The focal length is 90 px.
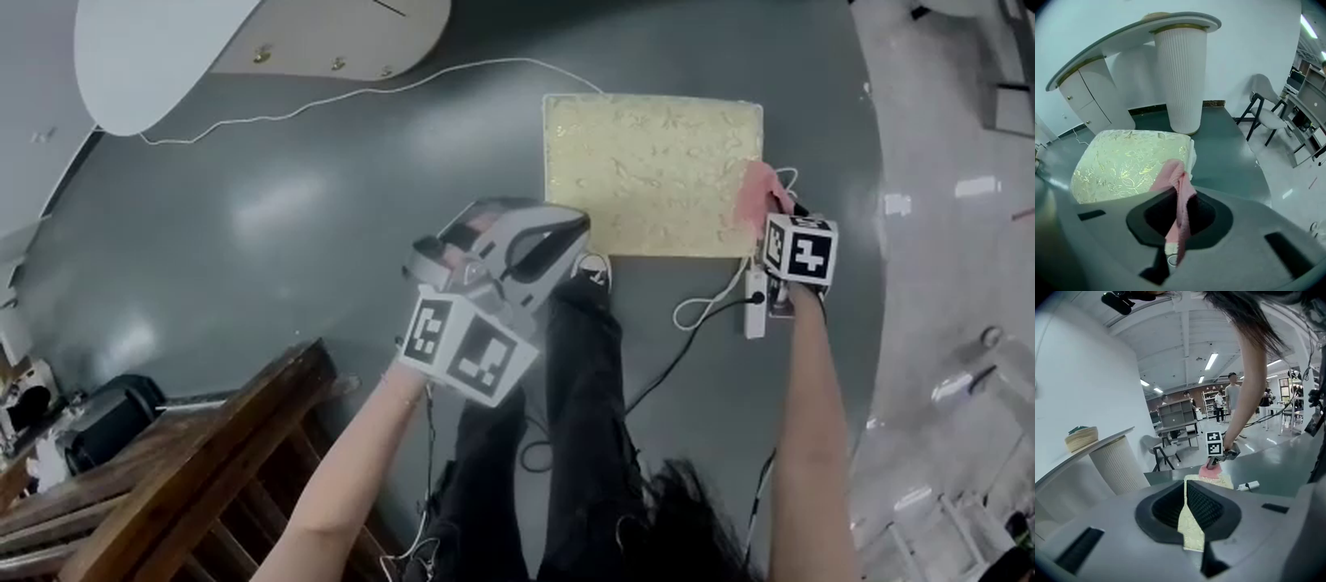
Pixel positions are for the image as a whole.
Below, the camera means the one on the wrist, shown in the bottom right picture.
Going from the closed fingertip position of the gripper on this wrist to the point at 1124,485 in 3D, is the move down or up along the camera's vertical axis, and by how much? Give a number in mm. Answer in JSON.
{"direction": "down", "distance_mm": 267}

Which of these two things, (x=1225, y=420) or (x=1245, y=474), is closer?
(x=1245, y=474)

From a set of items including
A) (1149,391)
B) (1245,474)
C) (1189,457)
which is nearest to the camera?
(1245,474)

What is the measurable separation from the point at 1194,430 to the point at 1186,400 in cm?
81.2

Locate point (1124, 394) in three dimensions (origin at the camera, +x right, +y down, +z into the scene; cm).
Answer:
(-93.4, -68.7, 119.7)

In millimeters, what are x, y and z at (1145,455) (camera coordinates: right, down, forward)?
(-648, 358, 1539)

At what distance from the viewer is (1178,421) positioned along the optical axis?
236.6 centimetres

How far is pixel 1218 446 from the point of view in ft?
1.017

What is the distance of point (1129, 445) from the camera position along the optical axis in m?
0.579

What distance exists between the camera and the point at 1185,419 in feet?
7.613

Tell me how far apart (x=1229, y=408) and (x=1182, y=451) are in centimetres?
171.0

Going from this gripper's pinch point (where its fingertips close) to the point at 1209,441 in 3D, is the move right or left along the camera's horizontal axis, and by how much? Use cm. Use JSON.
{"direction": "right", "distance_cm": 9.9}

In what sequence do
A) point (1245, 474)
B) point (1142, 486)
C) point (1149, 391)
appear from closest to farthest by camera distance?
point (1142, 486), point (1245, 474), point (1149, 391)

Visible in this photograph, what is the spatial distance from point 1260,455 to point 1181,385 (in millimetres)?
5265

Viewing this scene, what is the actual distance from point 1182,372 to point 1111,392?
3.731m

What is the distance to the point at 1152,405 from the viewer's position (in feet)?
16.253

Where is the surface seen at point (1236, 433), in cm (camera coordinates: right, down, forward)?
(21.8, -1.0, 29.4)

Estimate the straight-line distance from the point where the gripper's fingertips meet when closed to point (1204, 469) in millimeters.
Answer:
359

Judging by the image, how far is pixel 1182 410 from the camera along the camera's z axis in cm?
225.1

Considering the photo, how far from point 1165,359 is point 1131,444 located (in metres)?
2.944

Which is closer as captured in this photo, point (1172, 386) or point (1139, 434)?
point (1139, 434)

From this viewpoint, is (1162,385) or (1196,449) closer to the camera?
(1196,449)

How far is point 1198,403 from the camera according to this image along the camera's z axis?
5050 mm

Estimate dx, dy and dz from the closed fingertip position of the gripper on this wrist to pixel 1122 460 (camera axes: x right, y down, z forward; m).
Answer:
(-0.379, 0.098, 0.370)

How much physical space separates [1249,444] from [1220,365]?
388.8 centimetres

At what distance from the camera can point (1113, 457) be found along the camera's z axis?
42.6cm

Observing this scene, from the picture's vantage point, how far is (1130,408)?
1.349m
